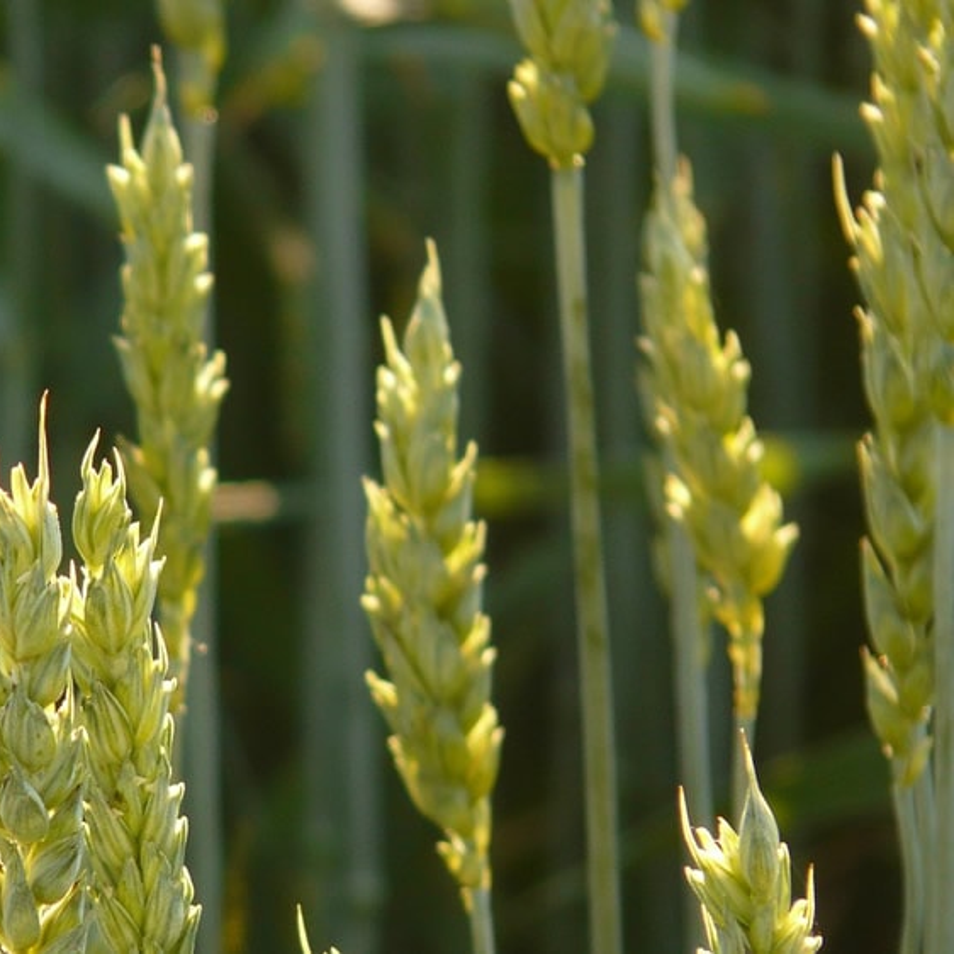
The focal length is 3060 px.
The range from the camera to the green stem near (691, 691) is 0.42 metres.
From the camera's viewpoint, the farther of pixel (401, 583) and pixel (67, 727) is pixel (401, 583).
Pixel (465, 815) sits 0.39 metres from the camera.
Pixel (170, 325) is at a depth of 0.41 metres.
